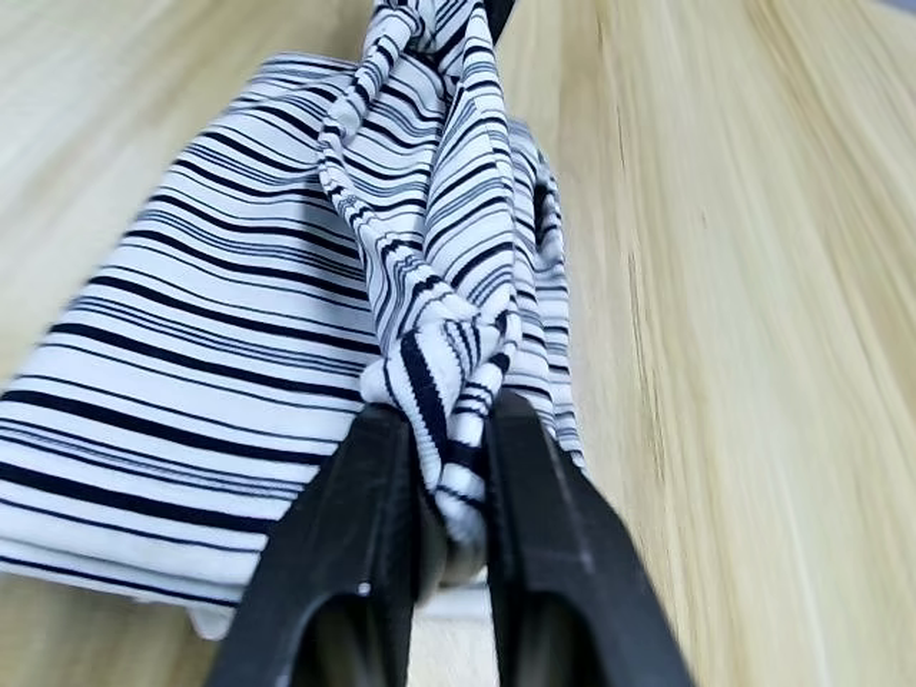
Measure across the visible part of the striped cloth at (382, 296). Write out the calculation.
Physical span ≈ 17.4 cm
Edges: (55, 324), (564, 281)
Span in pixels = √((564 − 55)² + (324 − 281)²) = 511 px
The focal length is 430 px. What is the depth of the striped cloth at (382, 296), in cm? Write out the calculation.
Distance from the camera = focal length × physical span / span in pixels = 430 × 17.4 / 511 = 14.6 cm
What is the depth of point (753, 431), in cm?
18.2
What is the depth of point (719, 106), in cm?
31.0
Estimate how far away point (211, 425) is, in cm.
12.7
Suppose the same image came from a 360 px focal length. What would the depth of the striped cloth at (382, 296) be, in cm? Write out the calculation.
Distance from the camera = focal length × physical span / span in pixels = 360 × 17.4 / 511 = 12.3 cm
